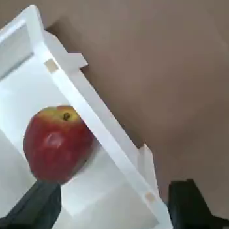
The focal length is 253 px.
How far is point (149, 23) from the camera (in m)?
0.290
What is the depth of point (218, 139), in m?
0.316
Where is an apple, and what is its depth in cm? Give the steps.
Location: (57, 143)
Edges: (34, 115), (76, 172)
Span in the image = sqrt((76 - 34)**2 + (172 - 115)**2) = 71 px
Actual span ~ 7.5 cm
Distance from the camera = focal length * actual span / span in the image = 253 * 7.5 / 71 = 26.7 cm
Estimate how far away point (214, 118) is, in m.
0.311
